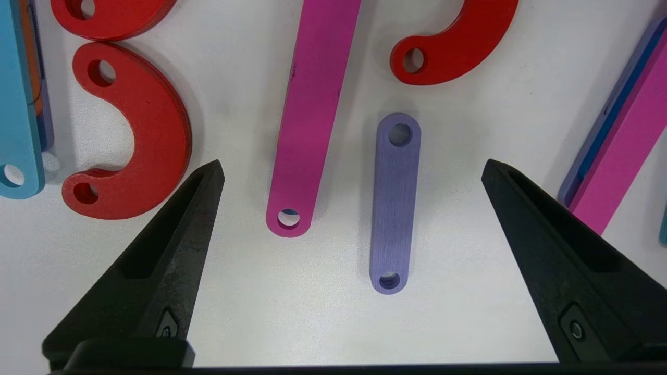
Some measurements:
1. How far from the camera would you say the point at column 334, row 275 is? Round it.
0.17 m
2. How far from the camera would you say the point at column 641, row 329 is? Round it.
0.06 m
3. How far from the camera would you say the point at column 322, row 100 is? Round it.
0.13 m
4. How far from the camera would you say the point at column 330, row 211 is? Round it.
0.16 m
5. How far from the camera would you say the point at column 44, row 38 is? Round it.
0.13 m
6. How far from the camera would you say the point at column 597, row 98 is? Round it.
0.15 m
